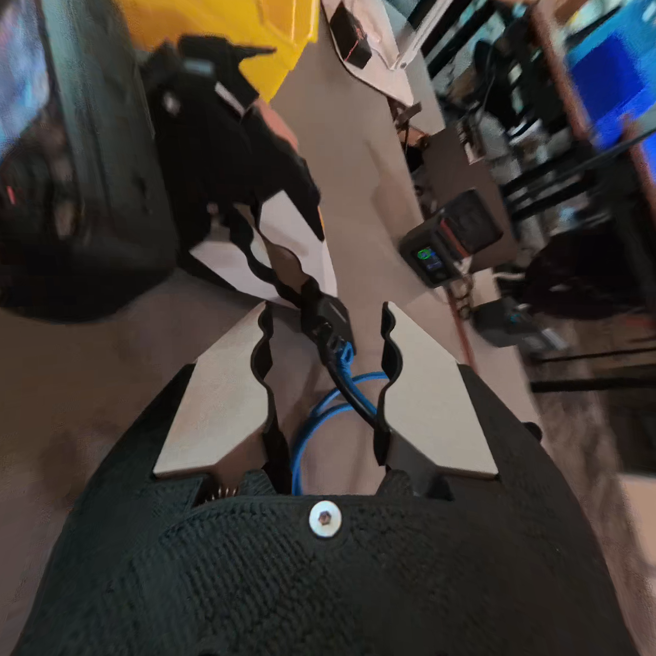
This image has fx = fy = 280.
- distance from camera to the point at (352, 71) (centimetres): 37.5
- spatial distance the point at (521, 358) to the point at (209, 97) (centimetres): 254.6
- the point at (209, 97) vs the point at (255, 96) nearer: point at (209, 97)
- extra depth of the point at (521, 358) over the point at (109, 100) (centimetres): 204.4
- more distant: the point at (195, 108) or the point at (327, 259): point at (327, 259)
